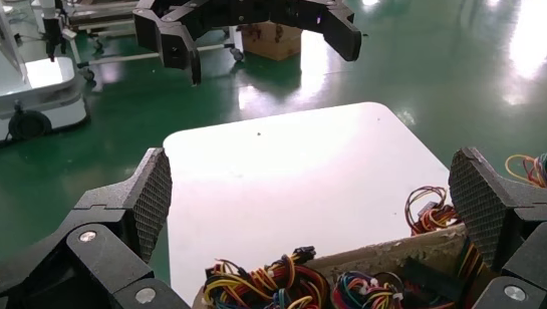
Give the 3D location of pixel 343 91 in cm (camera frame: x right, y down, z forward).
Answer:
(43.3, -38.8, 268.9)

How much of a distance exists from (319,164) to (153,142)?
155.3 cm

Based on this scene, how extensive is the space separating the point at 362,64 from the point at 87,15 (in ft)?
6.174

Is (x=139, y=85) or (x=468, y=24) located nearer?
(x=139, y=85)

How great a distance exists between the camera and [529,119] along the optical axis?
2.362 meters

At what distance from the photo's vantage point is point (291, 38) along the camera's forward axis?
123.53 inches

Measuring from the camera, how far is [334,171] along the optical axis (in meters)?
0.897

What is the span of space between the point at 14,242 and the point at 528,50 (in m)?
3.386

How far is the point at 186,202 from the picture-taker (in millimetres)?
832

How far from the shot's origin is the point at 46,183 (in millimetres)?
2041

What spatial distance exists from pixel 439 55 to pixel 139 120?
2116 millimetres

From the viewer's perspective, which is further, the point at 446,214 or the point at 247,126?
the point at 247,126

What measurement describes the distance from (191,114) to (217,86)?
365 millimetres

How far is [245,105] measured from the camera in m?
2.583

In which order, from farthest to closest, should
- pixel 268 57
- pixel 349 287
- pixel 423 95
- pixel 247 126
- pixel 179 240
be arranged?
pixel 268 57, pixel 423 95, pixel 247 126, pixel 179 240, pixel 349 287

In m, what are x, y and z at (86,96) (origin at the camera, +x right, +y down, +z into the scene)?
(-1.171, -0.363, 2.738)

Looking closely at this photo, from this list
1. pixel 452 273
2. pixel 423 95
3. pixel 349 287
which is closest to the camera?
pixel 349 287

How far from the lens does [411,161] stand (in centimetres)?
91.4

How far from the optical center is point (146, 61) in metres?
3.166

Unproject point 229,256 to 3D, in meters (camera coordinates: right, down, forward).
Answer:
(-0.072, 0.165, 0.717)

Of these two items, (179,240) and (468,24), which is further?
(468,24)

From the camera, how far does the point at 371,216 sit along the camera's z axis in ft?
2.561

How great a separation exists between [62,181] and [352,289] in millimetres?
1998
